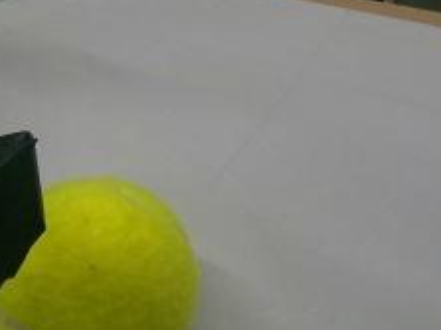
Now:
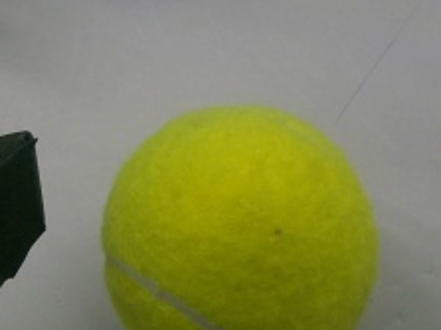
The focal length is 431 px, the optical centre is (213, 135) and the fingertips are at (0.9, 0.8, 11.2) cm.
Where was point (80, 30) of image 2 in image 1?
out of view
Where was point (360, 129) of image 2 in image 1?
[229, 192]
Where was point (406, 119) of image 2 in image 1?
[269, 183]
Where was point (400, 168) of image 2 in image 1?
[257, 223]
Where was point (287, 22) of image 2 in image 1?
[178, 103]
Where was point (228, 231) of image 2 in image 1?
[56, 269]
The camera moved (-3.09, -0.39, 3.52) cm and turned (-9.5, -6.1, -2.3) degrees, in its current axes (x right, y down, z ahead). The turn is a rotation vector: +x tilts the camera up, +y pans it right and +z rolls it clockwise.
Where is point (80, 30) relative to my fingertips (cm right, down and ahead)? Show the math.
Same point in image 1: out of view, so can't triangulate
Depth by eye ≈ 23.2 cm
Right of the camera = (x − centre x) × depth / focal length = (80 − 213) × 23.2 / 431 = -7.2 cm
Down from the camera = (y − centre y) × depth / focal length = (30 − 135) × 23.2 / 431 = -5.7 cm
Offset = (right, down, depth) − fingertips = (-7.2, -5.7, 23.2) − (0.9, 0.8, 11.2) = (-8.1, -6.5, 12.0) cm
Would closing now pinch that exact spot? no
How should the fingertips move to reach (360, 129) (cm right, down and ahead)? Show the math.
Same point in image 1: (229, 192)
Lens distortion: small
With the camera's turn undone = (229, 192) rotated by (9.5, 6.1, 2.3) degrees = (274, 122)
Disparity in x = 274 − 360 = -86 px
Pixels from centre = 274 − 213 = 61 px
Depth = (focal length × move right − pixels from centre × move ahead) / disparity = (431 × (-3.09) − 61 × 3.52) / (-86) = (-1331.79 − 214.72) / (-86) = -1546.51 / (-86) = 18.0 cm
Right of the camera = (x − centre x) × depth / focal length = (360 − 213) × 18.0 / 431 = 6.1 cm
Down from the camera = (y − centre y) × depth / focal length = (129 − 135) × 18.0 / 431 = -0.3 cm
Offset = (right, down, depth) − fingertips = (6.1, -0.3, 18.0) − (0.9, 0.8, 11.2) = (5.2, -1.1, 6.8) cm
Would closing now pinch that exact spot? no
